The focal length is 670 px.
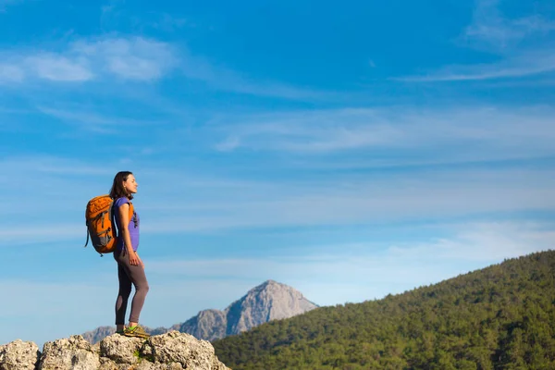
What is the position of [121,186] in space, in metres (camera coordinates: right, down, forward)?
(-2.85, 0.03, 12.16)

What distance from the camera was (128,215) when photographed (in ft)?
38.7

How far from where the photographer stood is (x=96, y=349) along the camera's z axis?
38.1ft

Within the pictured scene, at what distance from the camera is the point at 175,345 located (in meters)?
11.4

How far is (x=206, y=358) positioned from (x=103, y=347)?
5.97ft

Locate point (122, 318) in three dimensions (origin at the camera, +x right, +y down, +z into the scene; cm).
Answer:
(-283, 244, 1216)

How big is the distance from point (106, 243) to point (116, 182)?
1148 millimetres

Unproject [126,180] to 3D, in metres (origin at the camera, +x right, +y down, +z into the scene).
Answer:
(-2.77, -0.08, 12.20)

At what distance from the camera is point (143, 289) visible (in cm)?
1215

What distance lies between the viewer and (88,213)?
1188 cm

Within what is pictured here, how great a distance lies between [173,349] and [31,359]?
2516mm

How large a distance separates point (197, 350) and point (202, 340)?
0.18m

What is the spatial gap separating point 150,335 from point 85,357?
1.20 metres

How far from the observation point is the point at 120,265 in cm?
1217

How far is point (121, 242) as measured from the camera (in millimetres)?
11945

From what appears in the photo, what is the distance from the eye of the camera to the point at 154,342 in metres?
11.5

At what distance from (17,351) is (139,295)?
227cm

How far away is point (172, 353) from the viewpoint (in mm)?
11297
